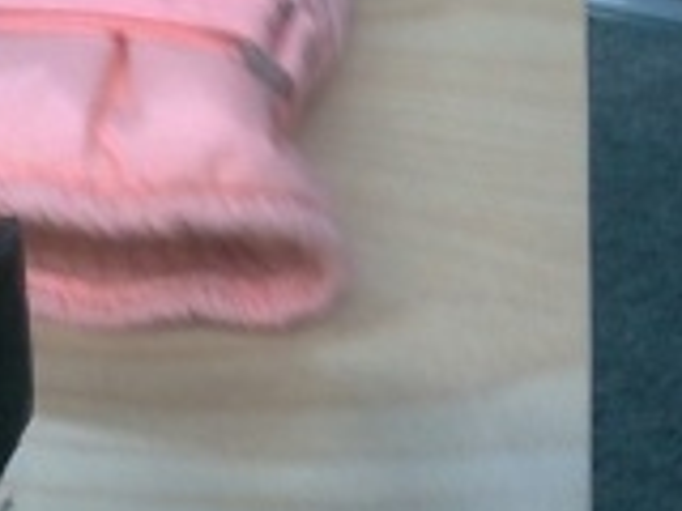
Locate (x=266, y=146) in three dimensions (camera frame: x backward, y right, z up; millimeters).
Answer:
(-163, -13, 19)

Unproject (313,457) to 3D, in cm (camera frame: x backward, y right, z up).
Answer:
(-17.9, -0.6, -3.9)

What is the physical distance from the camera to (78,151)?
0.161 m

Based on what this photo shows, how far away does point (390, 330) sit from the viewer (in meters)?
0.196

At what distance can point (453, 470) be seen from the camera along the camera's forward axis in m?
0.180

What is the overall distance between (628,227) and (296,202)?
2.900 ft

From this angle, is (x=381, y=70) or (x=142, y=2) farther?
(x=381, y=70)

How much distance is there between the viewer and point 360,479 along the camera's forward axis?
177 mm

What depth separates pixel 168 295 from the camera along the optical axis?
182mm

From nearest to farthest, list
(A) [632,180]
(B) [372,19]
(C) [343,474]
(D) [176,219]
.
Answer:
(D) [176,219], (C) [343,474], (B) [372,19], (A) [632,180]

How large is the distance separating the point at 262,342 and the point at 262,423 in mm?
18

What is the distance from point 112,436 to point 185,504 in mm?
20

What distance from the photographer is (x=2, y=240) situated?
9.0 centimetres

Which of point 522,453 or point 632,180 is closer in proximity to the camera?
point 522,453

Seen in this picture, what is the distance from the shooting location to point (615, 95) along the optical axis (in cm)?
110.4

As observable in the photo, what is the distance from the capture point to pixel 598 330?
2.997 feet

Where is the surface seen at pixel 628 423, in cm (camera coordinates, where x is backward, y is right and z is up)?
(-85.8, 26.1, -15.3)

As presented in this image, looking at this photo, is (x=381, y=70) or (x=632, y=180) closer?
(x=381, y=70)

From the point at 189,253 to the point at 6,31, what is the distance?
0.186 ft

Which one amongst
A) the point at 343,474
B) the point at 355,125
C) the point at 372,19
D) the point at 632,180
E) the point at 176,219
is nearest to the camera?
the point at 176,219

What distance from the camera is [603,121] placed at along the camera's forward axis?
1.077 meters

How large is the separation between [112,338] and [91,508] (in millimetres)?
36

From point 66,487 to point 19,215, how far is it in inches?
2.06
